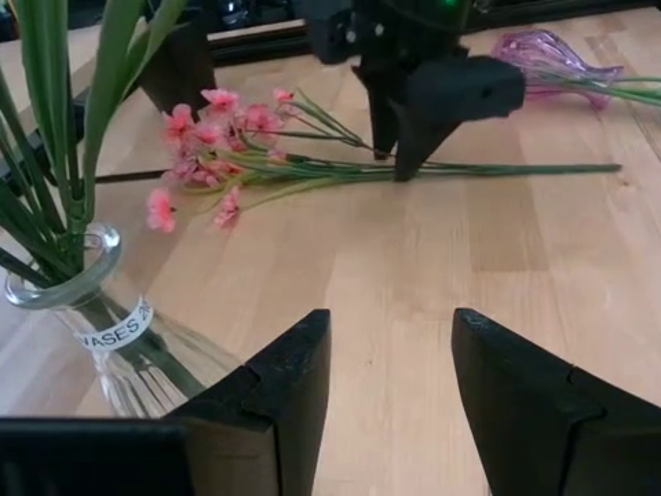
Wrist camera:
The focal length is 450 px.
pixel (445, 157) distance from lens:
388 mm.
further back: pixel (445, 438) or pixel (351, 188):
Pixel (351, 188).
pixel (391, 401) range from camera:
234 mm.
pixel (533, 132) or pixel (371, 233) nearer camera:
Pixel (371, 233).
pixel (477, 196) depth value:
342 mm.
